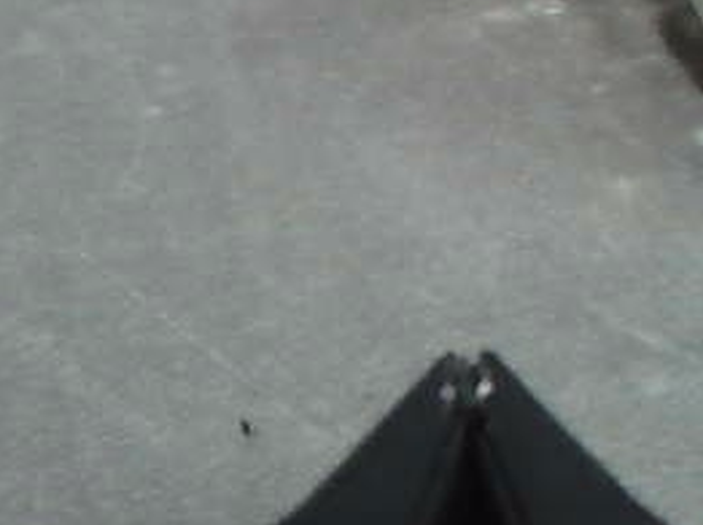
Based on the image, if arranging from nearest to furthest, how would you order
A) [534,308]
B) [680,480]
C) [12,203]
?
[680,480] → [534,308] → [12,203]

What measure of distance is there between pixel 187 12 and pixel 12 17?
59mm

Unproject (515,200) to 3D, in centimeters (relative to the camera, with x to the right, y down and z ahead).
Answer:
(4.6, -1.7, 34.3)

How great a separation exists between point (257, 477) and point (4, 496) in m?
0.052

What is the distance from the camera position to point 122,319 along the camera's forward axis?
31.0cm

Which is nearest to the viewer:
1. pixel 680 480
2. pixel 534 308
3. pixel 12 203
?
pixel 680 480

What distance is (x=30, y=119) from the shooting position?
37.9 centimetres

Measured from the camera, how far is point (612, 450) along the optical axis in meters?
0.273

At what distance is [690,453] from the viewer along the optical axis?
0.892 feet

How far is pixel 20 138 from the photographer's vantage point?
37.1cm

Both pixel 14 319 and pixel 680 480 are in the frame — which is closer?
pixel 680 480

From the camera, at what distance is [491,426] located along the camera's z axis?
0.112 meters

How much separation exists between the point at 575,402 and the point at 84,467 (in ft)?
0.359

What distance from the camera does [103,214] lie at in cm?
34.2

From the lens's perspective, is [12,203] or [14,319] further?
[12,203]

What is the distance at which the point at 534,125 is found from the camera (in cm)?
37.4

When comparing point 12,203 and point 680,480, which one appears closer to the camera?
point 680,480

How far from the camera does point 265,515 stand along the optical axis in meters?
0.263

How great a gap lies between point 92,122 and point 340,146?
0.249 ft

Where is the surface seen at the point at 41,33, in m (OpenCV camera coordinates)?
(-0.105, -0.078, 0.421)

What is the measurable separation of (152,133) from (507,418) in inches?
10.81

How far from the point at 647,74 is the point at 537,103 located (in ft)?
0.142

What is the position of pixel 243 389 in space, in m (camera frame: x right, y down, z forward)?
(-0.025, 0.029, 0.290)
